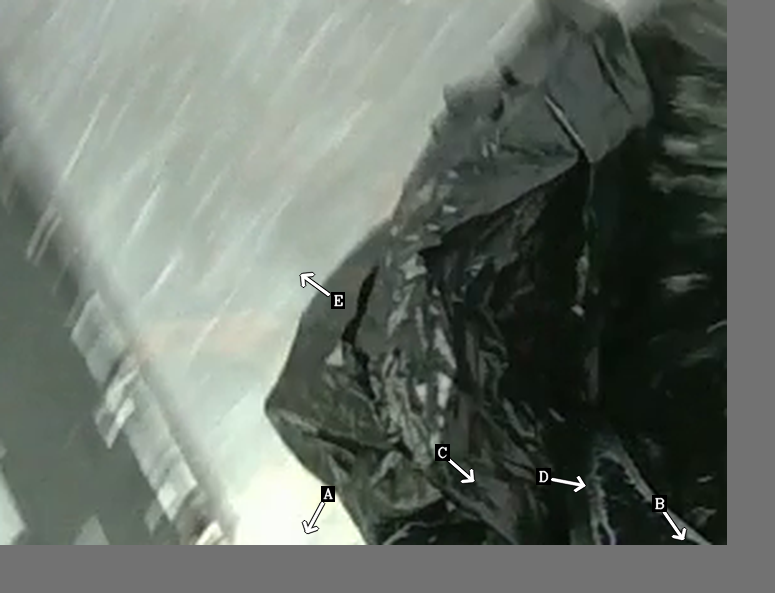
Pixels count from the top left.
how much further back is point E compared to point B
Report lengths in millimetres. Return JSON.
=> {"result_mm": 291}
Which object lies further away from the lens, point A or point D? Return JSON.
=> {"result": "point A"}
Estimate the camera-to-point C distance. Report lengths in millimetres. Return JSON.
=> {"result_mm": 105}
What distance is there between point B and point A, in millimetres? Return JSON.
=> {"result_mm": 279}
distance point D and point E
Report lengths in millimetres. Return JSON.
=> {"result_mm": 278}
